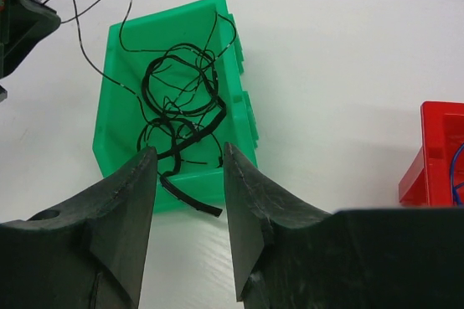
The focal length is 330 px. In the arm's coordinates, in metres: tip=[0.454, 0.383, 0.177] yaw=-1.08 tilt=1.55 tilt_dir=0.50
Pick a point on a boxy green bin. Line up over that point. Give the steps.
Boxy green bin: pixel (187, 23)
Spot straight below the gripper: (249, 245)
Error right in the picture ~ -0.027 m
Error up in the picture ~ 0.187 m
Picture right, in the arm's axes = (cos(yaw), sin(yaw)) = (cos(-1.08), sin(-1.08)) = (0.471, -0.882)
Picture up, in the arm's axes = (-sin(yaw), cos(yaw)) = (0.882, 0.471)
Move = error right * picture right + error up * picture up = -0.027 * (0.471, -0.882) + 0.187 * (0.882, 0.471) = (0.152, 0.112) m
Target = tip + move = (0.454, 0.383) + (0.152, 0.112) = (0.606, 0.495) m
Distance to move = sqrt(0.152**2 + 0.112**2) = 0.189 m
Lined up to begin with (within 0.02 m)? 0.189 >= 0.02, so no
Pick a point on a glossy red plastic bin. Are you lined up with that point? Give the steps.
Glossy red plastic bin: pixel (449, 115)
Spot straight below the gripper: (249, 245)
Error right in the picture ~ 0.136 m
Error up in the picture ~ 0.036 m
Picture right, in the arm's axes = (cos(yaw), sin(yaw)) = (cos(-1.08), sin(-1.08)) = (0.471, -0.882)
Picture up, in the arm's axes = (-sin(yaw), cos(yaw)) = (0.882, 0.471)
Move = error right * picture right + error up * picture up = 0.136 * (0.471, -0.882) + 0.036 * (0.882, 0.471) = (0.096, -0.103) m
Target = tip + move = (0.454, 0.383) + (0.096, -0.103) = (0.550, 0.280) m
Distance to move = sqrt(0.096**2 + (-0.103)**2) = 0.141 m
Lined up (within 0.02 m)? 0.141 >= 0.02, so no
